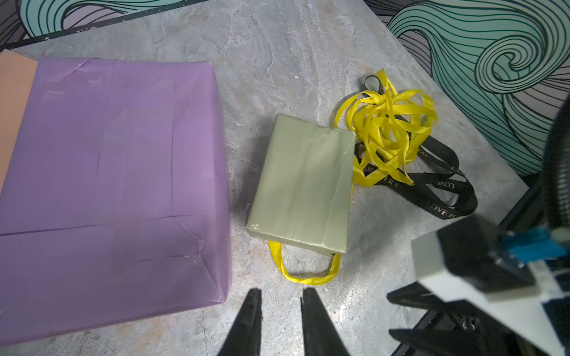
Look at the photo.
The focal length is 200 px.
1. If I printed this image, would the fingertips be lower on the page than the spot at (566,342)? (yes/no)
no
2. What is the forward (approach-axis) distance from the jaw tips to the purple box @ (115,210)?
~7.6 cm
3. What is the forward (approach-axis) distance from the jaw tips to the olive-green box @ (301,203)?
~17.0 cm
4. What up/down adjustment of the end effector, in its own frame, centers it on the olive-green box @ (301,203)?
down: 6.1 cm
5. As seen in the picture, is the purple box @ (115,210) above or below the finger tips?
above
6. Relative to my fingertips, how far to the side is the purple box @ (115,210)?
left: 13.8 cm
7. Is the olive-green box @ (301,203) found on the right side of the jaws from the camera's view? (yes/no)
yes
